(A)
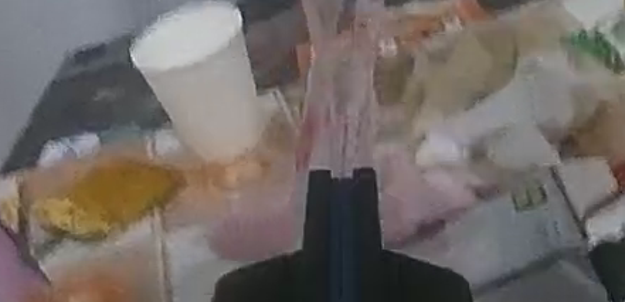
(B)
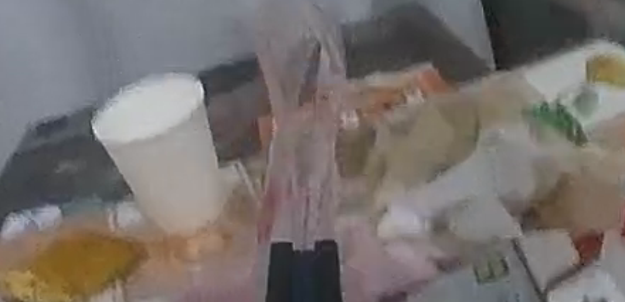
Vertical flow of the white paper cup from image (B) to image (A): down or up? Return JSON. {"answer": "up"}
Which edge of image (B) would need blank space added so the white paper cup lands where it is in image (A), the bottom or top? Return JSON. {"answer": "bottom"}
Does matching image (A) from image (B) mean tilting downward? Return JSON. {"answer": "yes"}
